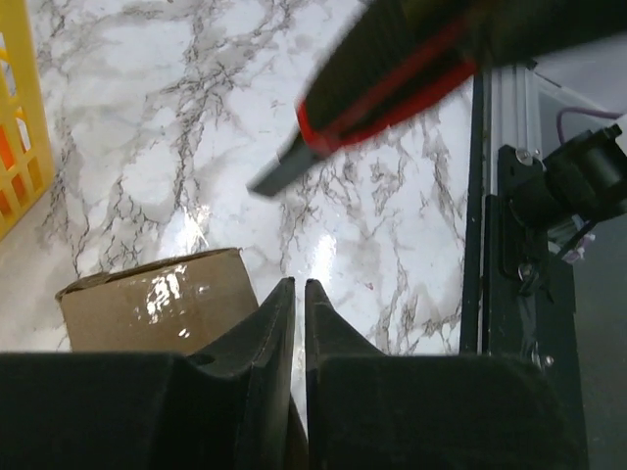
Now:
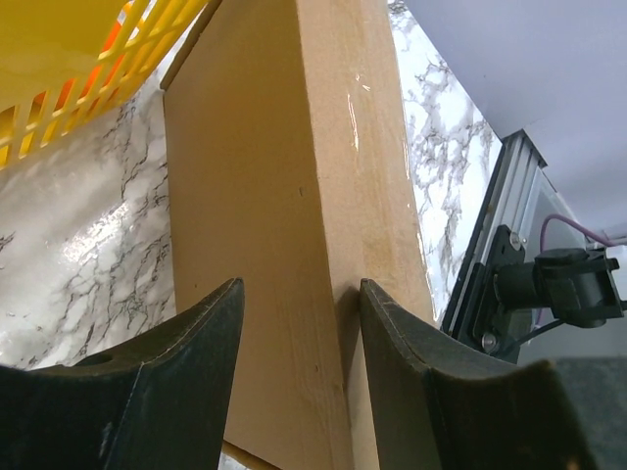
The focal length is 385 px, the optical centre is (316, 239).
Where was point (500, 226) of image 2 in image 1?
[501, 149]
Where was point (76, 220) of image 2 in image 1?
[40, 308]
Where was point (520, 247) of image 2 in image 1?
[533, 160]
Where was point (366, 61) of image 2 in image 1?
moved
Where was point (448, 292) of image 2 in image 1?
[461, 238]
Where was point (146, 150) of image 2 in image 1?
[86, 220]
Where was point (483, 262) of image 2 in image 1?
[494, 193]
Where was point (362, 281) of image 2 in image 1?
moved
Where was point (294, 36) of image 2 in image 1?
moved
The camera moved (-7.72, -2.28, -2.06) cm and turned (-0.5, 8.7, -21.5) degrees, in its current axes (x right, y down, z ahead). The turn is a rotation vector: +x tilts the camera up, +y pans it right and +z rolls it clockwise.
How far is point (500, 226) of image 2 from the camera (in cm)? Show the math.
In image 1: (501, 149)
Lens distortion: small
Without the rotation = (501, 149) rotated by (0.5, -8.7, 21.5) degrees = (454, 210)
Parallax in x = 454 - 500 = -46 px
Pixels from centre = 454 - 316 = 138 px
Depth = (focal length * move right - pixels from centre * move ahead) / parallax = (385 * (-7.72) - 138 * (-2.06)) / (-46) = (-2972.2 - (-284.28)) / (-46) = -2687.92 / (-46) = 58.4 cm
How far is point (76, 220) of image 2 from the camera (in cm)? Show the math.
In image 1: (40, 308)
Lens distortion: small
Without the rotation = (40, 308) rotated by (0.5, -8.7, 21.5) degrees = (-66, 182)
Parallax in x = -66 - 76 = -142 px
Pixels from centre = -66 - 316 = -382 px
Depth = (focal length * move right - pixels from centre * move ahead) / parallax = (385 * (-7.72) - (-382) * (-2.06)) / (-142) = (-2972.2 - 786.92) / (-142) = -3759.12 / (-142) = 26.5 cm
